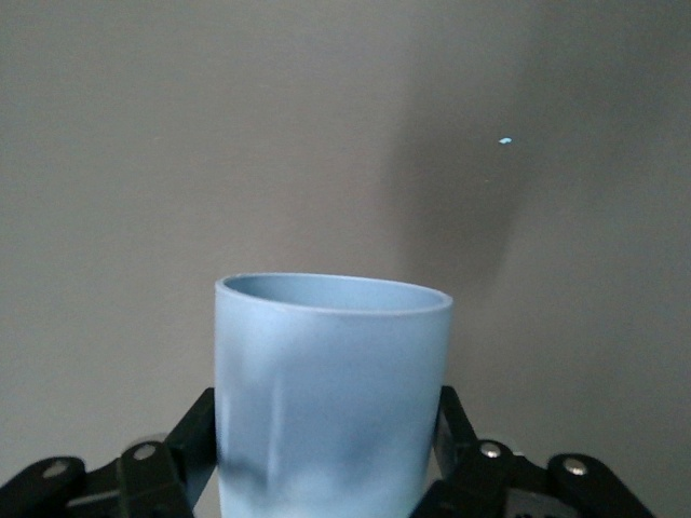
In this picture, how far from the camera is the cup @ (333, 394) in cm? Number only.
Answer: 10.8
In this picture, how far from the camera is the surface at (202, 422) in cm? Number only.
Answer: 13.1
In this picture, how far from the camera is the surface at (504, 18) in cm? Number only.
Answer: 26.1
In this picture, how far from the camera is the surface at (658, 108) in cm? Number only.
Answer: 26.6
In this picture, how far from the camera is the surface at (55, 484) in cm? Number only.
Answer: 9.7
